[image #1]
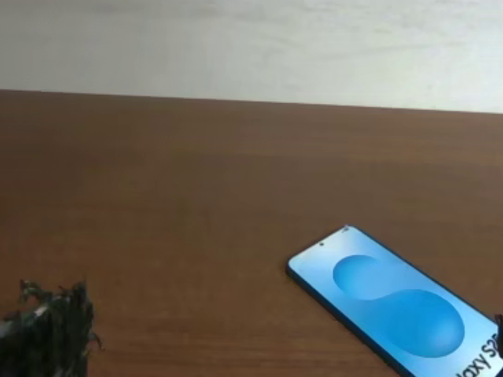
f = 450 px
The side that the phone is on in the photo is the right.
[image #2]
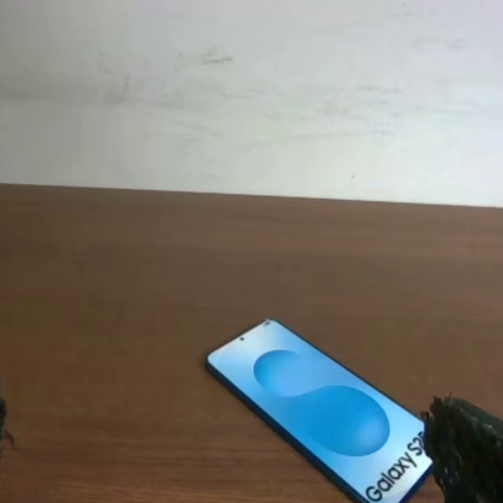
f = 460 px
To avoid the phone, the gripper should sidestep left.
